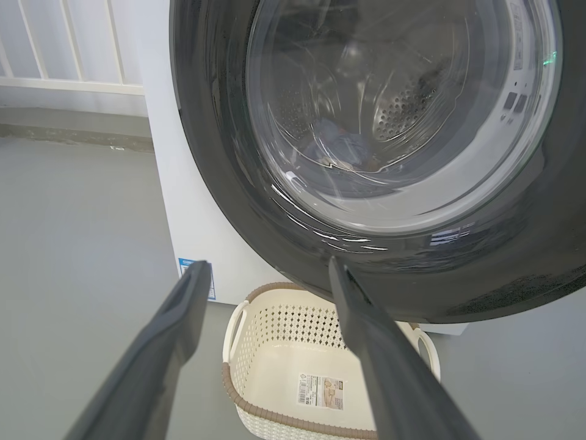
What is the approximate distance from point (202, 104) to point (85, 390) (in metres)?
0.50

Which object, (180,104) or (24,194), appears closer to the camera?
(180,104)

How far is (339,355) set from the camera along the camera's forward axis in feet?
1.85

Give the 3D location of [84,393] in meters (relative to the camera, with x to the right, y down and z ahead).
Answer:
(-0.343, 0.286, 0.464)

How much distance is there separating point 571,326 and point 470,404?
1.231 feet

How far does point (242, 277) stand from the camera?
569mm

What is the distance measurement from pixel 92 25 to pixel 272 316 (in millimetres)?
1193

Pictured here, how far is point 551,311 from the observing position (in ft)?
2.34

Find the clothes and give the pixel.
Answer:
(337,147)

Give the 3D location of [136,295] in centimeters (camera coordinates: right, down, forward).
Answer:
(-34.5, 16.6, 63.3)

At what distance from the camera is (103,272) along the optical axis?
67.3cm

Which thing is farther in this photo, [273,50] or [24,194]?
[24,194]

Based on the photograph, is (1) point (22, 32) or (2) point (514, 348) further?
(1) point (22, 32)

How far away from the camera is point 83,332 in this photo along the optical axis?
0.55 metres

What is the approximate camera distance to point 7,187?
89.6 cm

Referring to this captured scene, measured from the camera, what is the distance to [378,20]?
1.106 feet

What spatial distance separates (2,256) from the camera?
66.9 centimetres

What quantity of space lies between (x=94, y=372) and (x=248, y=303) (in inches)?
11.78
